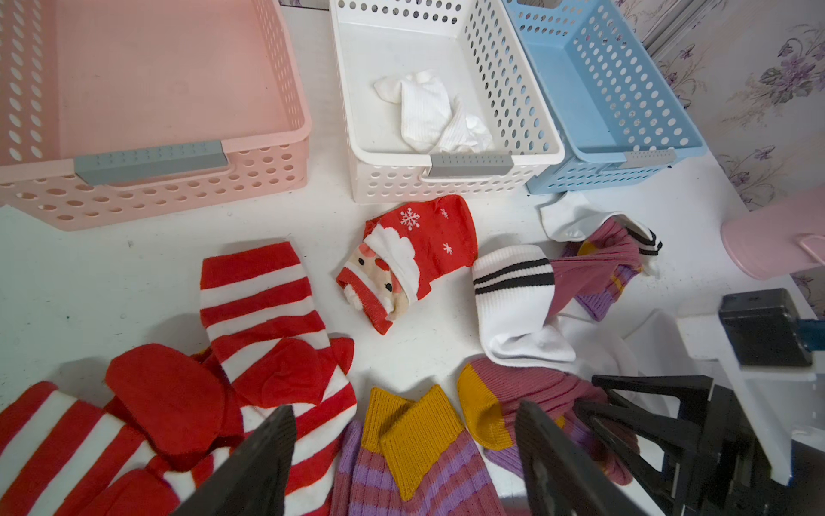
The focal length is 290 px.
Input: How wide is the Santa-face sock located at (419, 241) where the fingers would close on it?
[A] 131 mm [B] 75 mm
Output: B
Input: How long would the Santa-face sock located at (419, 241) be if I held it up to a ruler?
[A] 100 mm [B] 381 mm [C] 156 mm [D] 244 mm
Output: C
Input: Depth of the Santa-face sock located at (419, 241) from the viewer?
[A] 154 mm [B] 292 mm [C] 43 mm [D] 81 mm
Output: B
